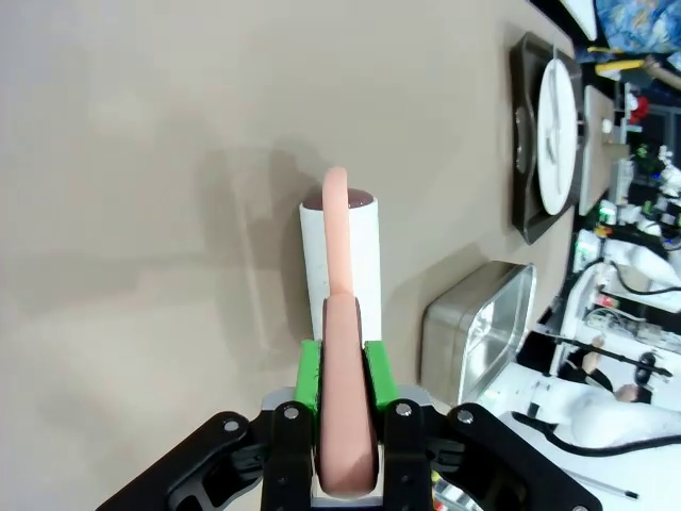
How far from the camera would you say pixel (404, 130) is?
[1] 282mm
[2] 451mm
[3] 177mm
1
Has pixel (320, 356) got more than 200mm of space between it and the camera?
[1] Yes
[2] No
2
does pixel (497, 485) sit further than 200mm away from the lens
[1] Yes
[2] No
2
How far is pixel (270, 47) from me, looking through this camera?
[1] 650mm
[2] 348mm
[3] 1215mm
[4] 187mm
4
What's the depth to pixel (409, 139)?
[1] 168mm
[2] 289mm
2
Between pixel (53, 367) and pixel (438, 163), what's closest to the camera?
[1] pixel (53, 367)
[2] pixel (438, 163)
1
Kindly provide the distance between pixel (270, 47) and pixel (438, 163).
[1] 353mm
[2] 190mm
2
